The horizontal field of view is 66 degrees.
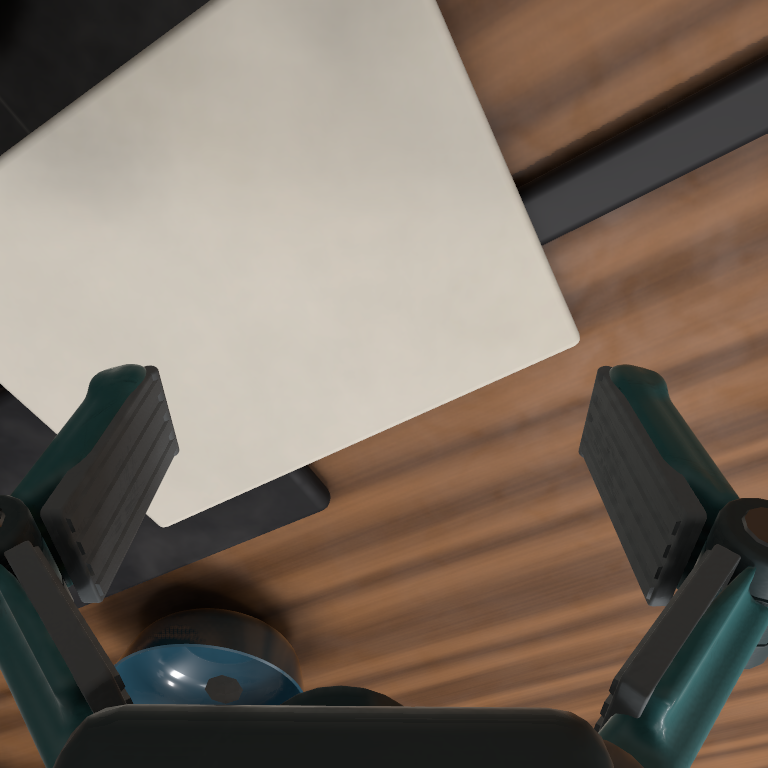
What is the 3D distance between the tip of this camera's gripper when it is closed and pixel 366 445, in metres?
0.237

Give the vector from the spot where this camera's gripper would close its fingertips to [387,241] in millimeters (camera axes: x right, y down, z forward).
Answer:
(3, -70, 132)

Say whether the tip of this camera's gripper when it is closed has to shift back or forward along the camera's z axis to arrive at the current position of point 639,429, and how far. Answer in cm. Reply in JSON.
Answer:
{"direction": "back", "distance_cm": 2.6}

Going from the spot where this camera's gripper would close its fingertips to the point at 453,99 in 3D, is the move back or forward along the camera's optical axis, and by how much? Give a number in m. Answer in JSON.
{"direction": "forward", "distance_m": 0.099}

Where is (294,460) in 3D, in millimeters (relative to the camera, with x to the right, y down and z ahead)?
(-52, 44, 341)

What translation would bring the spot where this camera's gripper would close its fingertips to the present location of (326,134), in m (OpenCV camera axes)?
(-0.022, -0.108, 0.106)

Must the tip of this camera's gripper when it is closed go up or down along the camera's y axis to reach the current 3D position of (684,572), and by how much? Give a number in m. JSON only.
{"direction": "down", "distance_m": 0.029}

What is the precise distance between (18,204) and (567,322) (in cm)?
25.8

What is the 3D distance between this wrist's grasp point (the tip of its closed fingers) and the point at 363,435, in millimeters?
197

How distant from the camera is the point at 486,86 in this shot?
0.254 metres

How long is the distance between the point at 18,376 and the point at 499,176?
26.2 centimetres

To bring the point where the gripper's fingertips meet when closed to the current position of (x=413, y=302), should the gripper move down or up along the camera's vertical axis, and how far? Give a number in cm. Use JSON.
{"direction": "up", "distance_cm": 4.5}

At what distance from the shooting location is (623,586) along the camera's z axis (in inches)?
17.54

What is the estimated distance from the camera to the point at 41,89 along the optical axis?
941 millimetres

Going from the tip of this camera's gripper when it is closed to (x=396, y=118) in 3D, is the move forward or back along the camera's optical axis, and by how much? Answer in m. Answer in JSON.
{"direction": "forward", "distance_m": 0.103}

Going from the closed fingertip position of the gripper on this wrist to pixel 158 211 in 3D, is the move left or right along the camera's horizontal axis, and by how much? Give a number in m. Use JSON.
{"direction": "left", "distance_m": 0.098}

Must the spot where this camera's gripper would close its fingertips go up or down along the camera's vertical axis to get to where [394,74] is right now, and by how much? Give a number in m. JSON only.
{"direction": "up", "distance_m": 0.127}

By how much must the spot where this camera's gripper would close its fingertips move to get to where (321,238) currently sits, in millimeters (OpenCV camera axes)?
(-27, -72, 131)

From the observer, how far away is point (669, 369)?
1.098 feet

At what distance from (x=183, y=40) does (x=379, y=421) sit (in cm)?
19.7
